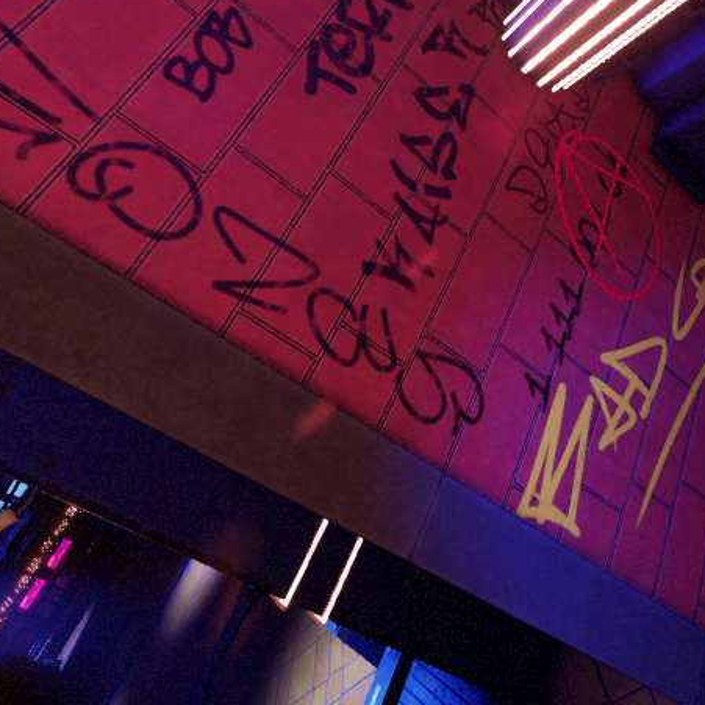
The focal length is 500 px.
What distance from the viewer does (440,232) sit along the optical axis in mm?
3157

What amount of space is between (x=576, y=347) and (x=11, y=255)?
3343mm

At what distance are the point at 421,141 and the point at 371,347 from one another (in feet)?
4.67

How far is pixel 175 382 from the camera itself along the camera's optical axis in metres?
2.27

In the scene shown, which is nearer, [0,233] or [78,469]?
[0,233]

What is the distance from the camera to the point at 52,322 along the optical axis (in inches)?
82.9

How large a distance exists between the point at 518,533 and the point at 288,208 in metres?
2.29

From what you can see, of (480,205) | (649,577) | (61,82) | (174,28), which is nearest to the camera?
(61,82)

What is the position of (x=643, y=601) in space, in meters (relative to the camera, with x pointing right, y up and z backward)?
(1.93, -1.63, -3.29)

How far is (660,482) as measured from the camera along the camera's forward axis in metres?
3.73

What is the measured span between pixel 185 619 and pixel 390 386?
59.2ft

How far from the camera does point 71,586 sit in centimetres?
4688

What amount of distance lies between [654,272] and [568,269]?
100cm

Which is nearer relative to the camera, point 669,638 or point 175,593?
point 669,638

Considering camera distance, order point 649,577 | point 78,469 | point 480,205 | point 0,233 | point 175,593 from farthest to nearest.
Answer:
point 175,593 → point 78,469 → point 649,577 → point 480,205 → point 0,233

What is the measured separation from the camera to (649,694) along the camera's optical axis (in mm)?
4781

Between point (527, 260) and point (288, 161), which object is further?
point (527, 260)

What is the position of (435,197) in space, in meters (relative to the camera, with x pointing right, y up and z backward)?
(0.54, 1.01, -3.17)

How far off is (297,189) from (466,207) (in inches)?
46.3

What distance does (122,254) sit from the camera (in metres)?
2.39

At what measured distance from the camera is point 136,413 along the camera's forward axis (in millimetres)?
2196

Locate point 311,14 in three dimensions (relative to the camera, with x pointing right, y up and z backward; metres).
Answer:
(-0.24, 2.05, -2.95)

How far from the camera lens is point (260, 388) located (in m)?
2.42
